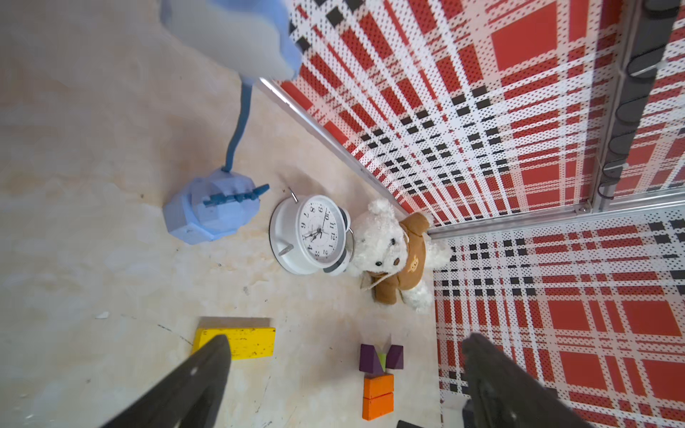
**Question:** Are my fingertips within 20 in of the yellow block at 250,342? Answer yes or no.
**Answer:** Yes

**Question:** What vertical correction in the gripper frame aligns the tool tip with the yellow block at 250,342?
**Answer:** Down: 6.4 in

